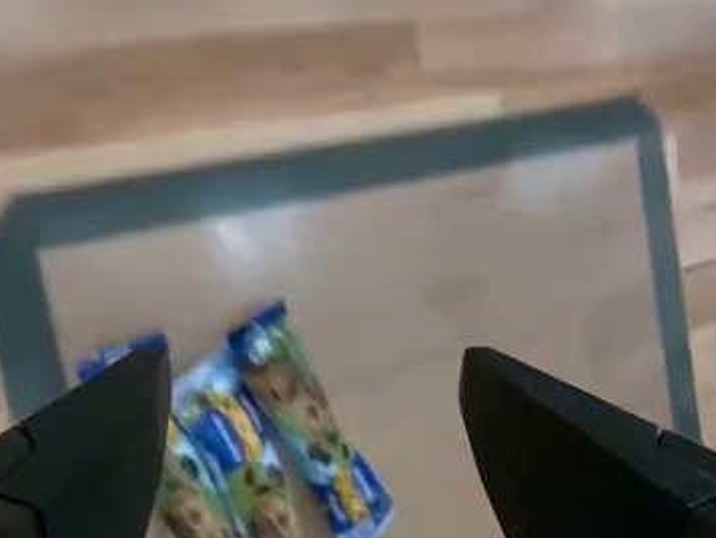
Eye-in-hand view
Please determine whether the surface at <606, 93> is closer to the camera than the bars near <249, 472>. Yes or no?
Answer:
no
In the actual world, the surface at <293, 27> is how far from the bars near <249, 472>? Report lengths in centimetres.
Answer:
I get 22.3 centimeters.
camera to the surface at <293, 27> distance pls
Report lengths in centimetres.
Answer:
That's 33.2 centimeters.
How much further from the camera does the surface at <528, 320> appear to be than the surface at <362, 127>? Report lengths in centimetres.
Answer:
I'd say 6.9 centimeters.
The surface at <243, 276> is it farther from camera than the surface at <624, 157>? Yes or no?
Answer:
no
